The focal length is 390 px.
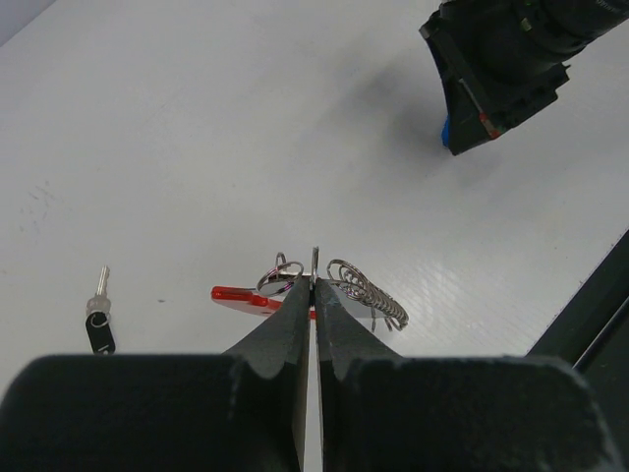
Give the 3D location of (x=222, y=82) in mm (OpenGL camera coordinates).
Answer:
(-107, 182, -436)

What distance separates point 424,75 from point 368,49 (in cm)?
7.0

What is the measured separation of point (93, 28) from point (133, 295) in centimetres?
36.2

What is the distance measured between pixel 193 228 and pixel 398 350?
0.228 m

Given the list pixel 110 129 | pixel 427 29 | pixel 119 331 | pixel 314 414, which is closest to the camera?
pixel 314 414

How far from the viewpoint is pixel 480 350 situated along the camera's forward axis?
1.047ft

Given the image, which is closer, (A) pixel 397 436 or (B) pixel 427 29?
(A) pixel 397 436

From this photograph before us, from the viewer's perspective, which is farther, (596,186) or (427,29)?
(596,186)

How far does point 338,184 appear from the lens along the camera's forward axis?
1.248 ft

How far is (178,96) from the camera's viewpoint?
0.438 meters

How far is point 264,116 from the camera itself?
41.5 cm

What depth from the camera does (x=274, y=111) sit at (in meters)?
0.415

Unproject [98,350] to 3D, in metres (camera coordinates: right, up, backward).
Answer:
(-0.204, -0.102, -0.358)

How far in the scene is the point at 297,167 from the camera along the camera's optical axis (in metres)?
0.391

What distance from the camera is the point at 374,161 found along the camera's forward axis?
38.2cm

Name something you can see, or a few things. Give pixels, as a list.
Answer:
- keyring (364,290)

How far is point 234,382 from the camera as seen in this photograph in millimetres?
33

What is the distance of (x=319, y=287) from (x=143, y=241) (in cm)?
31.4
